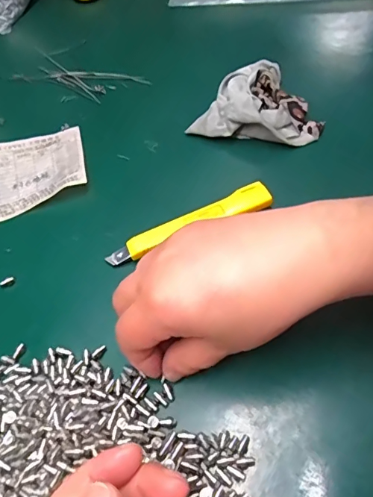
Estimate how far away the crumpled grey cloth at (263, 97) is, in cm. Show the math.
Opposite edges: (190, 125), (319, 138)
True size parallel to the image plane ≈ 11.9 cm
Size in pixels = sqrt((319 - 190)^2 + (138 - 125)^2) = 130 px
Focal length ≈ 440 px
Depth = focal length * true size / size in pixels = 440 * 11.9 / 130 = 40.3 cm
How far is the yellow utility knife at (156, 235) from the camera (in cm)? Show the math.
Opposite edges: (105, 258), (269, 192)
True size parallel to the image plane ≈ 13.3 cm
Size in pixels = sqrt((269 - 105)^2 + (258 - 192)^2) = 177 px
Depth = focal length * true size / size in pixels = 440 * 13.3 / 177 = 33.1 cm
